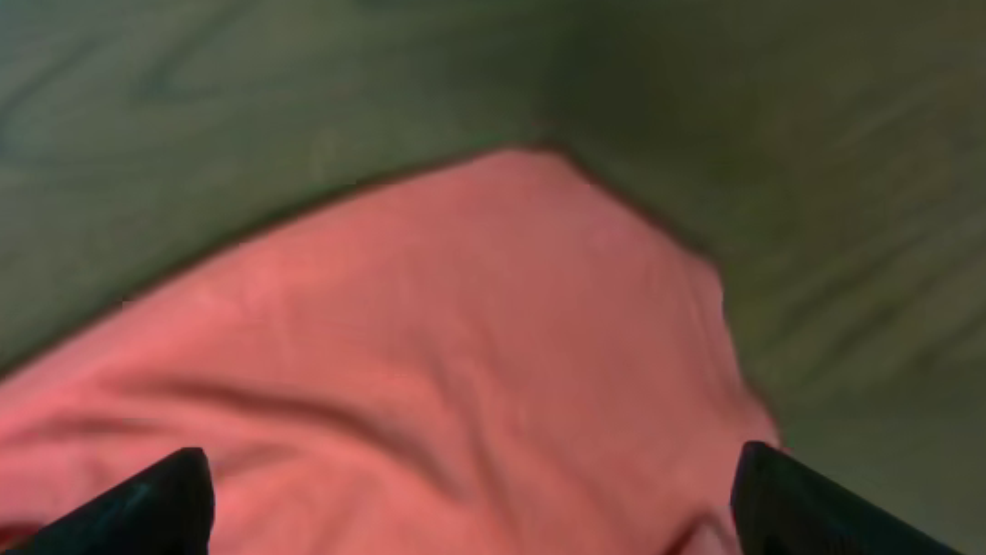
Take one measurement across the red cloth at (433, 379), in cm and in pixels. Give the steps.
Physical size ≈ 38.7 cm
Endpoints: (6, 379), (740, 379)
Size in pixels = 740 - 6 = 734 px
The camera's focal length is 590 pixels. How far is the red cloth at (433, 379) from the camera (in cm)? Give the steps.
Distance = focal length * physical size / size in pixels = 590 * 38.7 / 734 = 31.1 cm
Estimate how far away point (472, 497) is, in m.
0.28
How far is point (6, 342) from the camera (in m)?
0.33
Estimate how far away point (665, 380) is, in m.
0.27
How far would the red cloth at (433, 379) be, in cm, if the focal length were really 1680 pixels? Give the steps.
Distance = focal length * physical size / size in pixels = 1680 * 38.7 / 734 = 88.6 cm
